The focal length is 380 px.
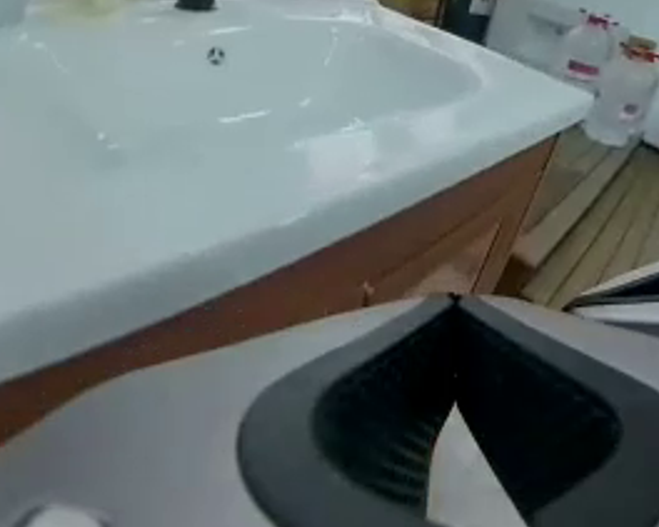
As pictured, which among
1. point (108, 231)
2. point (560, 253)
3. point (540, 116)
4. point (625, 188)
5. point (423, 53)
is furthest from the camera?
point (625, 188)

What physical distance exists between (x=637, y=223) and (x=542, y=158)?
4.190 ft

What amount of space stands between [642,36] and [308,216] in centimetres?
273.0

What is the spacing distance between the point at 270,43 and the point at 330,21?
0.089m

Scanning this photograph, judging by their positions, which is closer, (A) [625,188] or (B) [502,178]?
(B) [502,178]

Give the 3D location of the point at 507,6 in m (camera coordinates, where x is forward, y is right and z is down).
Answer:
(2.085, 1.248, -1.841)

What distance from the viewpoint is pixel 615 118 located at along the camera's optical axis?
1409 mm

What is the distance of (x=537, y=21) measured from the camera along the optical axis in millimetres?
1952

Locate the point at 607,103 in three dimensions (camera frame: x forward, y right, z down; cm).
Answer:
(139.9, 135.8, -71.3)

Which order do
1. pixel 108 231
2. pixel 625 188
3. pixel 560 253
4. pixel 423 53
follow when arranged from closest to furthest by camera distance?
pixel 108 231
pixel 423 53
pixel 560 253
pixel 625 188

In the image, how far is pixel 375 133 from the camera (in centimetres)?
19.4

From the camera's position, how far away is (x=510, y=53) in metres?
2.251

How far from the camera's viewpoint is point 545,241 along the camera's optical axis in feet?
3.167

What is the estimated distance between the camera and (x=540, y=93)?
0.290 m

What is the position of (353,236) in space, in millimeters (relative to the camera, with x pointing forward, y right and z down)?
(197, 12, -14)

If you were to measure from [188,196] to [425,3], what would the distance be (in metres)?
3.028

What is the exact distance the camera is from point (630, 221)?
3.910 feet

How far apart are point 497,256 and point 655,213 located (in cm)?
142.1

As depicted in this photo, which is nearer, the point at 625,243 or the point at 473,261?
the point at 473,261

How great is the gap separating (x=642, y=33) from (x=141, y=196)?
2.779m

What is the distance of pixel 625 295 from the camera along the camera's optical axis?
0.167 metres

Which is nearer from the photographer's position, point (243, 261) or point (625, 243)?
point (243, 261)

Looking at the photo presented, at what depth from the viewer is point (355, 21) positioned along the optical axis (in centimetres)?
40.6
